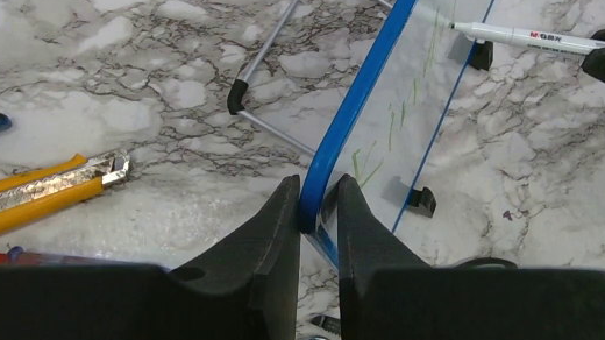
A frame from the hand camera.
How far ahead along the tool axis is the white marker @ <512, 36> from the TCP? Report lengths in centimetres. Answer in JSON. Answer: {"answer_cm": 10.2}
If we only count the gripper's forward direction, how far is the yellow utility knife @ <9, 203> from the fingertips? Report lengths in centimetres. Answer in JSON. Answer: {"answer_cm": 6.1}
The yellow utility knife @ <9, 203>, relative to the gripper: left side or right side? Answer in JSON. Answer: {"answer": "left"}
Which way should I jog the tool to line it up with the white marker @ <512, 36>, left or right? Answer in JSON. Answer: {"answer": "right"}
